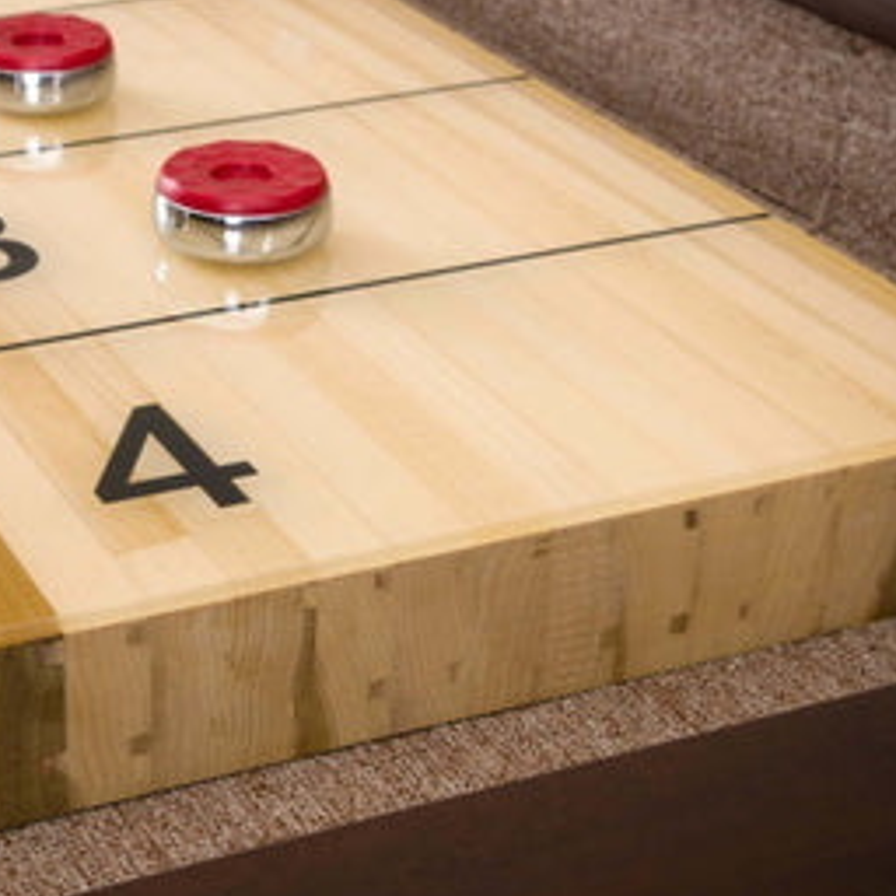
1. How long is the puck top @ (243,180) physically? (Unit: cm)
5.5 centimetres.
2. Tell me the distance between the camera and the black number 4. (Unit: cm)
97.1 centimetres.
3. how far between the black number 4 @ (180,453) and the puck top @ (243,180)
(Unit: cm)
14.8 centimetres.
